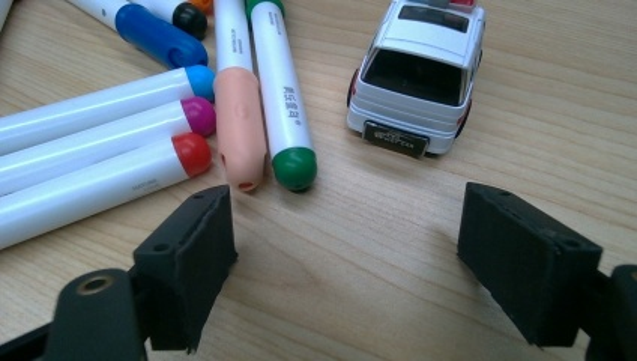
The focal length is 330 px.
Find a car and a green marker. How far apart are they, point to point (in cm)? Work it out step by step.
Car: at (410, 94), depth ~ 10.6 cm
Green marker: at (293, 154), depth ~ 10.4 cm
Offset across the image ~ 4.3 cm
Depth offset = 10.6 - 10.4 = 0.2 cm
Straight-line distance = sqrt(offset across the image**2 + depth offset**2) = sqrt(4.3**2 + 0.2**2) = 4.3 cm
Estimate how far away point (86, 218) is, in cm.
11.2
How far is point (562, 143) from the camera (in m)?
0.127
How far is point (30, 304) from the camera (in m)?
0.098
